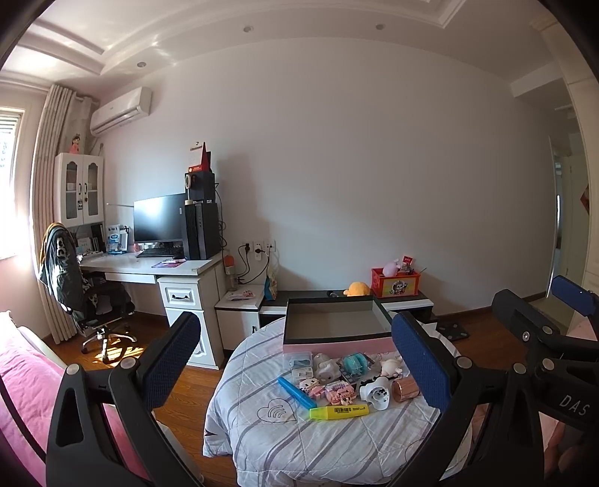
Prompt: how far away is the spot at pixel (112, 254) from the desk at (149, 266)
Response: Roughly 0.9 meters.

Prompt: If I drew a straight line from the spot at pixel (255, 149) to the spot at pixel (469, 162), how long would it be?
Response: About 1.9 meters.

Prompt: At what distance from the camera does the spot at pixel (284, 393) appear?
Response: Maybe 0.4 meters.

